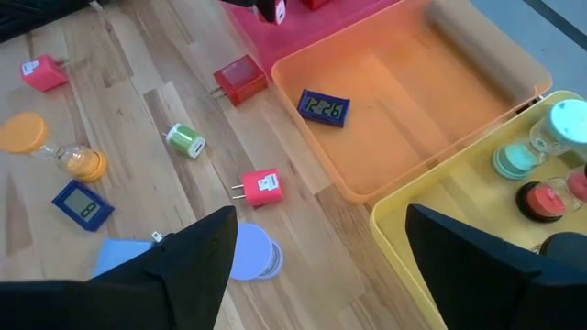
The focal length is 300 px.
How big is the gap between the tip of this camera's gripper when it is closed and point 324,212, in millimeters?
235

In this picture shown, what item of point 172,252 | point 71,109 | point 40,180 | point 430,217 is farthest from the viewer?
point 71,109

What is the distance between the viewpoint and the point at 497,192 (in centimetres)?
33.6

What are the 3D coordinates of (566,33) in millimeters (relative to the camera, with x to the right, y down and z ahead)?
(1304, -641, 1434)

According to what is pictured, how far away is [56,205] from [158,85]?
200 mm

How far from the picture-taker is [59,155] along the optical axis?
13.01 inches

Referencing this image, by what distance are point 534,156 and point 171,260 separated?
1.207ft

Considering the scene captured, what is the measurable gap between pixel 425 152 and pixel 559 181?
12.9cm

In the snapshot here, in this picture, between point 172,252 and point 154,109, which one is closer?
point 172,252

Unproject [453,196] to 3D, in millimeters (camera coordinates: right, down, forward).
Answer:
(177, 36, 338)

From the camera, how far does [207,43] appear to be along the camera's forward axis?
444 millimetres

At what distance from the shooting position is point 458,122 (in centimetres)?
37.1

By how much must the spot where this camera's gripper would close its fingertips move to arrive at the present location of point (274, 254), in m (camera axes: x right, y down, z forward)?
(-0.036, 0.077, 0.208)

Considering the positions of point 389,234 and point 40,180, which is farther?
point 40,180

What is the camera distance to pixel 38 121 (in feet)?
0.960

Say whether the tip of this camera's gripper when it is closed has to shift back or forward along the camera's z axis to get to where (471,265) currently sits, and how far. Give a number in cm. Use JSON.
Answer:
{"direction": "back", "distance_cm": 3.6}

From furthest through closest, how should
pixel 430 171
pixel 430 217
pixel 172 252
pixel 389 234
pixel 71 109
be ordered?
pixel 71 109, pixel 389 234, pixel 430 171, pixel 430 217, pixel 172 252

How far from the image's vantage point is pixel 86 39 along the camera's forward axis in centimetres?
46.1

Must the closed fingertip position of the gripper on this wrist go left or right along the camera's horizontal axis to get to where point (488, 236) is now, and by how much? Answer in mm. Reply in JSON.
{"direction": "right", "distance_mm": 40}

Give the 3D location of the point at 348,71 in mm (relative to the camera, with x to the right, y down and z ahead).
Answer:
(68, -129, 406)

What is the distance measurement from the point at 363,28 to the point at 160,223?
1.112 feet

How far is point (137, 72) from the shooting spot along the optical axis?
43.2 cm

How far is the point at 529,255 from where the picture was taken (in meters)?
0.068

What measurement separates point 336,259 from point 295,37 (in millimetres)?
318

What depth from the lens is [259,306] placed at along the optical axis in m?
0.309

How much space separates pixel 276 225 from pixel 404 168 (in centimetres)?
16.5
